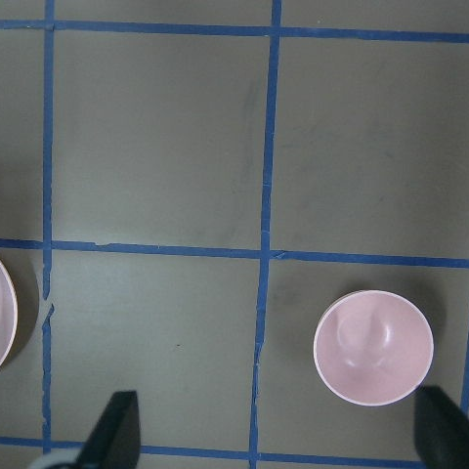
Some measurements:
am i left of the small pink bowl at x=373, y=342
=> yes
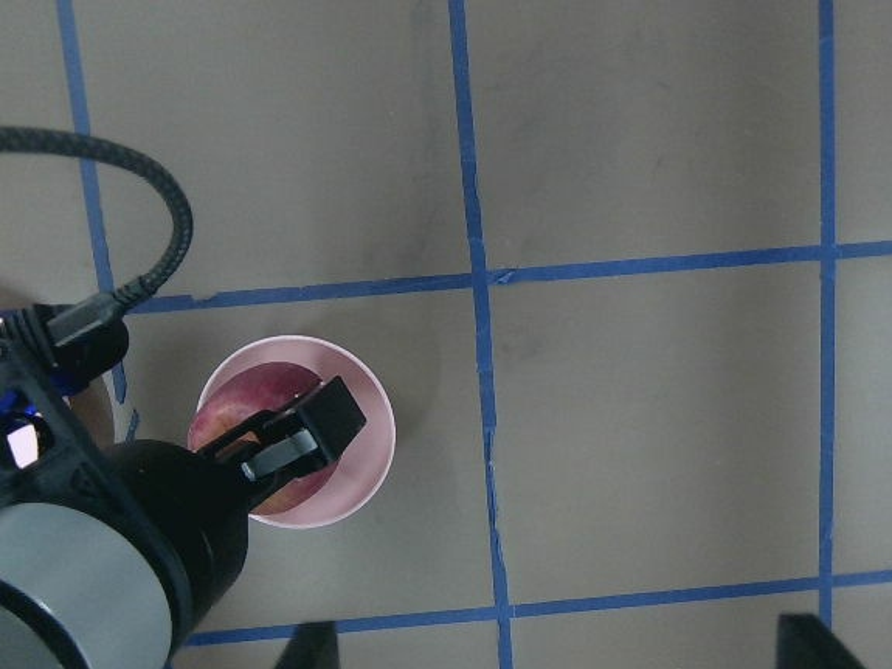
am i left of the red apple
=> no
